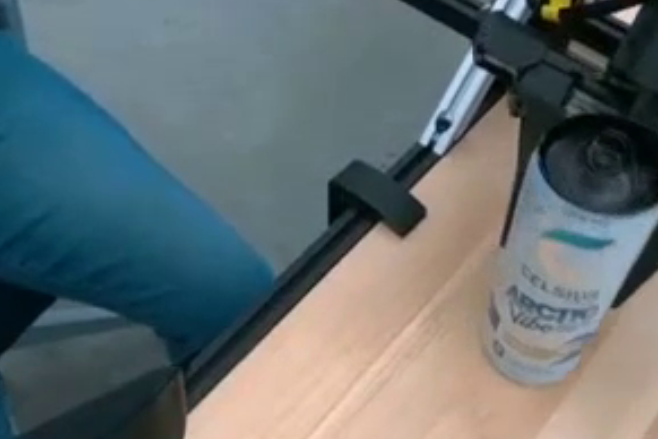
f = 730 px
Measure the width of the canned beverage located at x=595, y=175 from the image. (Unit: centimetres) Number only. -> 5.7
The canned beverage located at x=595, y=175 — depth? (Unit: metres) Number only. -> 0.289
